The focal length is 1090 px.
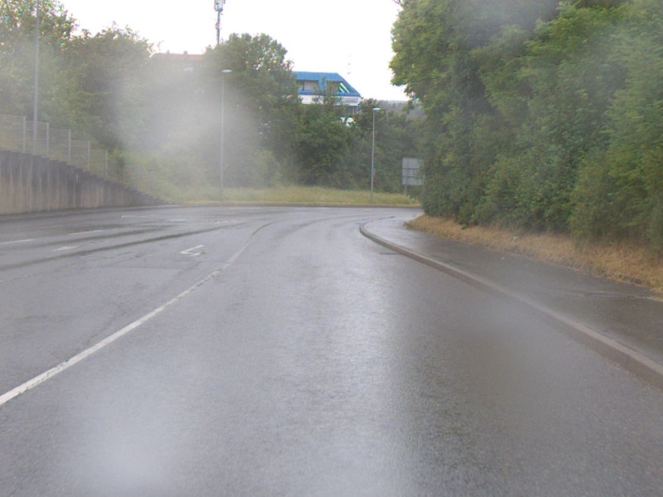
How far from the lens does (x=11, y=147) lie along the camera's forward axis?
3738 centimetres

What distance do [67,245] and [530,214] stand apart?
11.1m

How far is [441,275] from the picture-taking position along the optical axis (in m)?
19.4

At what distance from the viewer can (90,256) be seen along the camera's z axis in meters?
22.5

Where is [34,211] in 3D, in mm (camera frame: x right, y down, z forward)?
(-10693, -1281, 39564)

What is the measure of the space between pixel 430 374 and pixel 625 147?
11046mm

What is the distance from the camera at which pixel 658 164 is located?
1705 cm

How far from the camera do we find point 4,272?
18.3 metres

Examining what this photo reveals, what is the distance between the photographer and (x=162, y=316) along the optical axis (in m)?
12.7

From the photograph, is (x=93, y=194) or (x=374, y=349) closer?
(x=374, y=349)

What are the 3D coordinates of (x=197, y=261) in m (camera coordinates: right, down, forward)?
(-2.60, 0.24, 21.35)

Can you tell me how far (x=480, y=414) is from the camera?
7.36 metres

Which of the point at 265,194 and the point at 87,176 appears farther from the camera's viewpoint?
the point at 265,194

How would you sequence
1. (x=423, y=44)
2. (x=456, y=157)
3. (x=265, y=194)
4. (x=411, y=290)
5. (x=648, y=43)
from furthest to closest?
1. (x=265, y=194)
2. (x=456, y=157)
3. (x=423, y=44)
4. (x=648, y=43)
5. (x=411, y=290)

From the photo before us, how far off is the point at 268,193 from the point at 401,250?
1937 inches

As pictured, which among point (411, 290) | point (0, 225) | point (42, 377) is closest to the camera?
point (42, 377)

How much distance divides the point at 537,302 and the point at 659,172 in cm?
471

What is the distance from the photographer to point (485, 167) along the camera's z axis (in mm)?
33199

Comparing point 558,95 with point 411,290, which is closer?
point 411,290

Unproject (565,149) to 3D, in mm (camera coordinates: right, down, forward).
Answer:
(5076, -2043, 23337)

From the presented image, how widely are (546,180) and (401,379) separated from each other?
1695cm

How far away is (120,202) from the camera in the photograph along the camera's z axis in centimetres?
5048

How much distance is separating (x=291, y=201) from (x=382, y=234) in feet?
138
